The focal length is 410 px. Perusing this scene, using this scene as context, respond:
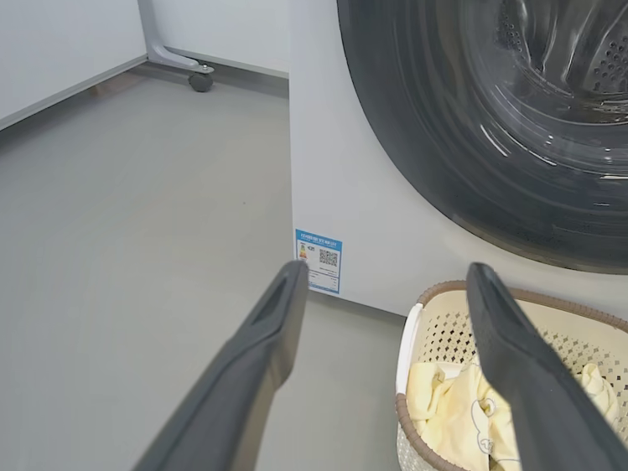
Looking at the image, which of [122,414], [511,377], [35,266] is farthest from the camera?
[35,266]

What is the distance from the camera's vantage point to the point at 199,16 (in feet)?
3.52

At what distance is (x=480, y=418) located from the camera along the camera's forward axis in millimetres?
390

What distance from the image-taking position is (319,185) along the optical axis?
0.48 meters

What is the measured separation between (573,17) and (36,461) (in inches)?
26.97

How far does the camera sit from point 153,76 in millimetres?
1253

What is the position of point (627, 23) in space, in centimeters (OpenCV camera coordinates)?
(26.5, -18.1, 29.8)

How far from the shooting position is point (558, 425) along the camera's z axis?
6.1cm

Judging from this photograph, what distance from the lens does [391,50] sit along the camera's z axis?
326mm

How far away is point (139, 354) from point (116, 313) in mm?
82

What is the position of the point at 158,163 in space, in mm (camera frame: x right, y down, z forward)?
(-313, -149, 903)

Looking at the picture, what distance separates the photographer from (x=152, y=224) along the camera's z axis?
75.6cm

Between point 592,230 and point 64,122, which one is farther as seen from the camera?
point 64,122

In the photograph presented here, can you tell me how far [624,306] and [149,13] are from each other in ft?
4.00

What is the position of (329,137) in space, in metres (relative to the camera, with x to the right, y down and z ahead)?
(0.017, -0.102, 0.431)

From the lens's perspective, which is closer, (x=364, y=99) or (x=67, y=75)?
(x=364, y=99)

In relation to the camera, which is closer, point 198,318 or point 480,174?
point 480,174

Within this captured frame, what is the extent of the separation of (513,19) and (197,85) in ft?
3.27

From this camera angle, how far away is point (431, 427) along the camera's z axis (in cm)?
42.5

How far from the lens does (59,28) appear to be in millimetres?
910

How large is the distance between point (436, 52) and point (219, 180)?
0.60 metres

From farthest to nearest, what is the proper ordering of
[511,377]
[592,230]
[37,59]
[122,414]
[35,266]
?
[37,59] → [35,266] → [122,414] → [592,230] → [511,377]

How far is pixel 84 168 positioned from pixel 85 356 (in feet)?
1.50
